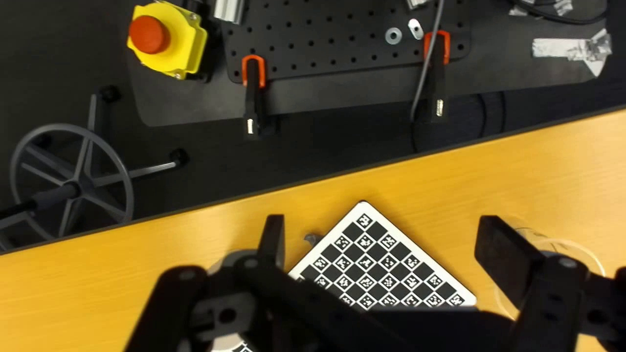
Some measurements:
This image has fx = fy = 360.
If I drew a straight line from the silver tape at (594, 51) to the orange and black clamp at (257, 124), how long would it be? 41 centimeters.
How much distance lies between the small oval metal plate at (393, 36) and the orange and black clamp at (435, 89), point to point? 8 centimeters.
